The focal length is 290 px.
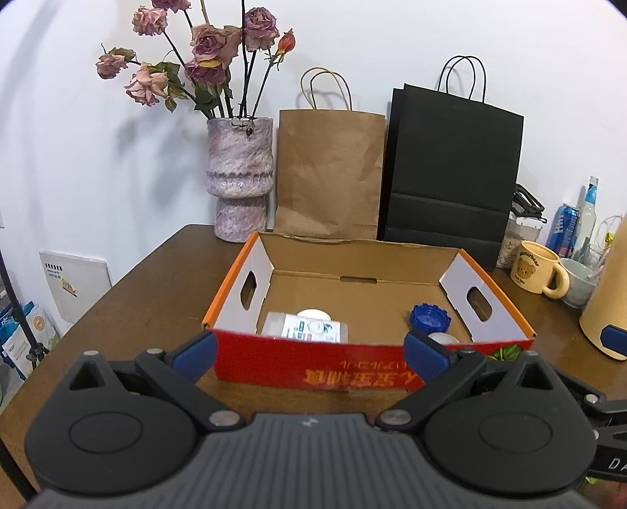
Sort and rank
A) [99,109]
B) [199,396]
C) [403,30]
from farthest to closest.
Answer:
[99,109] → [403,30] → [199,396]

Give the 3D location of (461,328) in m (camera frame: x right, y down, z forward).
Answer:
(0.204, 0.091, 0.354)

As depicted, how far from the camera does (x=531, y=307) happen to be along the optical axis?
16.03 inches

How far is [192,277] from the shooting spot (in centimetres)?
43.5

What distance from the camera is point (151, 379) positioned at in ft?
0.242

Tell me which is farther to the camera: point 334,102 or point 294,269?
point 334,102

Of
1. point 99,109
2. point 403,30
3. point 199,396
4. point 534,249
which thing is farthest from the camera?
point 99,109

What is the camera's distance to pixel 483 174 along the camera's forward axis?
17.86 inches

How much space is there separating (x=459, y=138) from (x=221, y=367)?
0.503 metres

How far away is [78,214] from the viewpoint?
0.689 metres

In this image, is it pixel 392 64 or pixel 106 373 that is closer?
pixel 106 373

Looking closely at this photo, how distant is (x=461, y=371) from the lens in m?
0.080

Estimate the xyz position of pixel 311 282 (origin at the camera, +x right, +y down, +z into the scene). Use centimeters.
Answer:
(0.0, 3.1, 44.3)

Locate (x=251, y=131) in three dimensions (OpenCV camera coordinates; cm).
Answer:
(-10.1, -22.0, 45.3)

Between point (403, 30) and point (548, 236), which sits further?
point (548, 236)

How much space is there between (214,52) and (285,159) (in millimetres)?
261

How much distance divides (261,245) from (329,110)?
0.935 feet

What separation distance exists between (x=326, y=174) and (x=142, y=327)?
15.98 inches

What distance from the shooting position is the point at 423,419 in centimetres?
5.9

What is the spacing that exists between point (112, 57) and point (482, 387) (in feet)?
2.174

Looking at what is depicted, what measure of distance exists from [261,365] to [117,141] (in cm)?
70.3

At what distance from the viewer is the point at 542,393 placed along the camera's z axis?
0.181 ft

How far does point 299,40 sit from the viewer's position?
1.552 ft
